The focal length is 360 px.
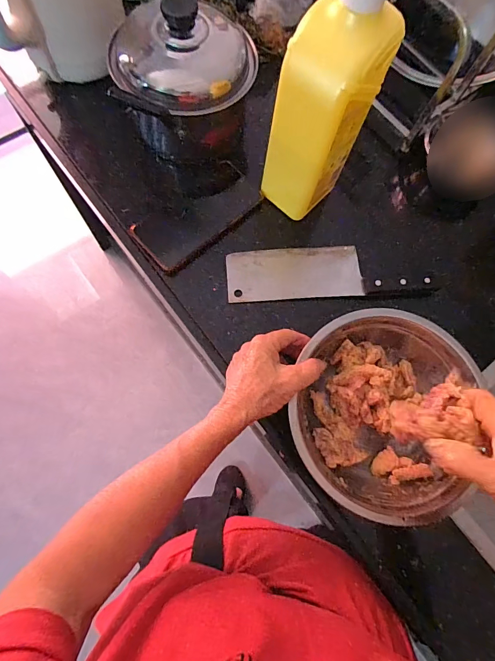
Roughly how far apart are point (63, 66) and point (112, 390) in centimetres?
94.8

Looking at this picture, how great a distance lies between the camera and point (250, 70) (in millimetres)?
439

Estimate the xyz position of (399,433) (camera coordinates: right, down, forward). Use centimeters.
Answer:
(14.4, 9.8, 34.2)

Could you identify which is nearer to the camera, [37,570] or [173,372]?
[37,570]

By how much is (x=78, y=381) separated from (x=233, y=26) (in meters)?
1.111

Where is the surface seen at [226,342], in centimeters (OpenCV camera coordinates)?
(-2.5, 1.4, 42.8)

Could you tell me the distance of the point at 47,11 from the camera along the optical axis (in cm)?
42.9

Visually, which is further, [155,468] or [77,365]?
[77,365]

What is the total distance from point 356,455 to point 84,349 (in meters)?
1.124

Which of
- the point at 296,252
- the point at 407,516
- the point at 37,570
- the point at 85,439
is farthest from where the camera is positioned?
the point at 85,439

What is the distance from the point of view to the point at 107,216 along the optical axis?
1.504 feet

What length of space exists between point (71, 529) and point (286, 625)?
17.1cm

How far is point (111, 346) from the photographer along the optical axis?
127.2 centimetres

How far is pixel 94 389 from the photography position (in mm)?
1220

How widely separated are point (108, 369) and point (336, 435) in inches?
40.72

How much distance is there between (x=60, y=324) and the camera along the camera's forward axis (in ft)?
4.249

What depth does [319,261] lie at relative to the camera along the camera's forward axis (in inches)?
18.26

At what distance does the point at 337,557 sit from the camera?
372 millimetres

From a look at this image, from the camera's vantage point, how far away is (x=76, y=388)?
47.72 inches

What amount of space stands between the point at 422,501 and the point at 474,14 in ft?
2.149

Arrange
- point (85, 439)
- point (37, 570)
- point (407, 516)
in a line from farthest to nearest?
1. point (85, 439)
2. point (407, 516)
3. point (37, 570)

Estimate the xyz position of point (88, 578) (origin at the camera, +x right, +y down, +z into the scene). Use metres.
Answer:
(-0.112, 0.174, 0.254)

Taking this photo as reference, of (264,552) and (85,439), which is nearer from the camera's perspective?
(264,552)
